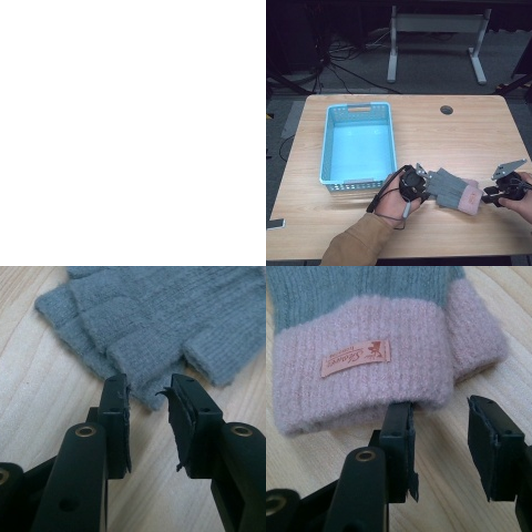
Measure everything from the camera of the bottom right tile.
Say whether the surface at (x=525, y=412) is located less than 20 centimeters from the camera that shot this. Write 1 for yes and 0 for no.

1

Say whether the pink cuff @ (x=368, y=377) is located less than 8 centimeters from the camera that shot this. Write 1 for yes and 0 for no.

0

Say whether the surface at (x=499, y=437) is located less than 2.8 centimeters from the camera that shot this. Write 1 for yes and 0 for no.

0

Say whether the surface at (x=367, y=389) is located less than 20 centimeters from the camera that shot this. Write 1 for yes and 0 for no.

1

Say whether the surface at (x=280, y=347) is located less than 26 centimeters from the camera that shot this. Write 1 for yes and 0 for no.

1

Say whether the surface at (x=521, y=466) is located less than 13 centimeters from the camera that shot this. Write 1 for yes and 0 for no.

1

